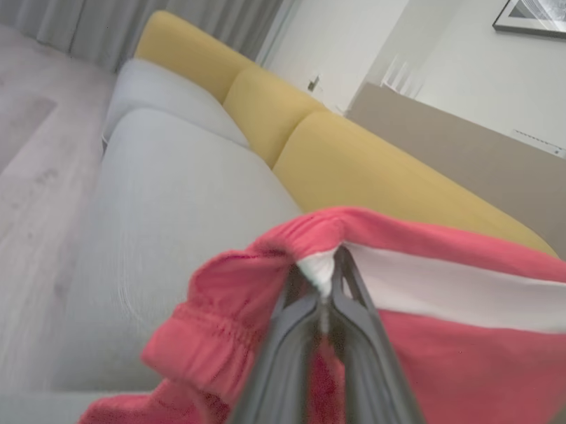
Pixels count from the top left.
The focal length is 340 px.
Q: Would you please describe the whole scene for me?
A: A gripper is holding a piece of red fabric with a white stripe in front of a long sofa. The sofa has light grey seats and yellow back cushions, and it stands on a pale wood-look floor. Grey curtains, a white wall and part of a framed picture can be seen in the background.
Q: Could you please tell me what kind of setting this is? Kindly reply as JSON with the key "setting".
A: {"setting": "indoor living area"}
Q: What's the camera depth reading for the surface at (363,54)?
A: 1.83 m or so.
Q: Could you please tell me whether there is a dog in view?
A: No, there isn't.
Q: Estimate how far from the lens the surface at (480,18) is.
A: Depth: 1.57 m.
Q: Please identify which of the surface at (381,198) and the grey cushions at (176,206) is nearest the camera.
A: Going with the grey cushions at (176,206).
